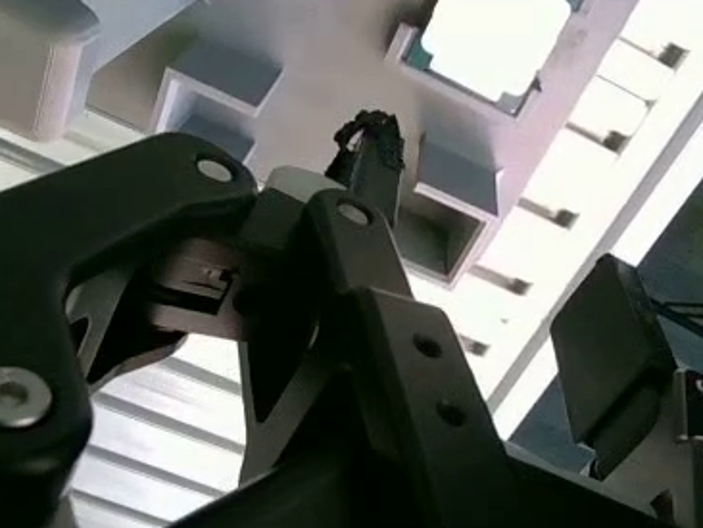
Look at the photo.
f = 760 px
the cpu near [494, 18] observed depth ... 0.26m
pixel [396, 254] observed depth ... 0.11m
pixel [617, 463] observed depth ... 0.12m
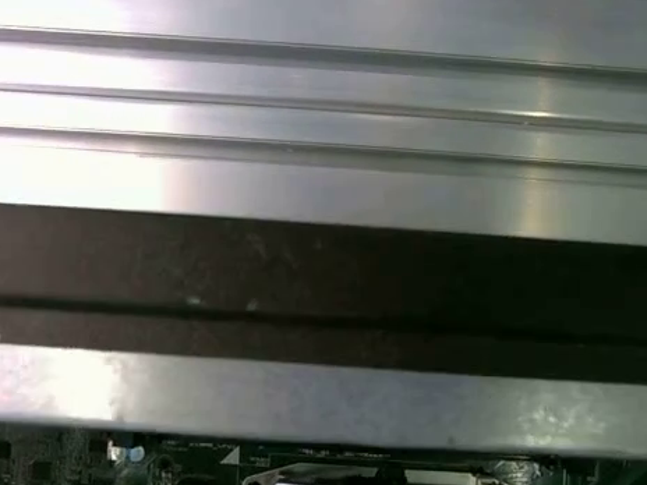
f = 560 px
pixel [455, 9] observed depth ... 0.23m
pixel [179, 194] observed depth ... 0.22m
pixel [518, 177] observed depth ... 0.23m
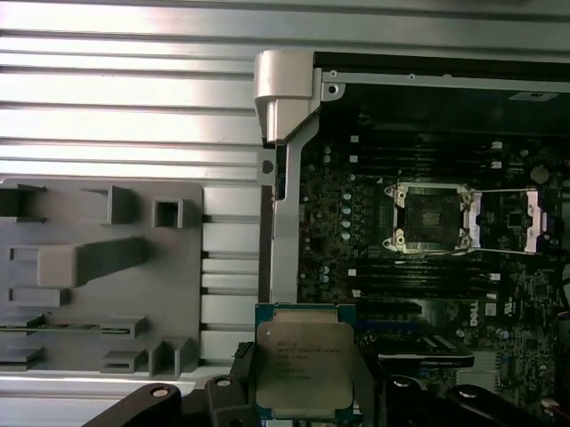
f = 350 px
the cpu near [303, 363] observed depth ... 0.15m
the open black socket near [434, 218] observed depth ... 0.37m
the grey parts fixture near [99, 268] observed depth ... 0.28m
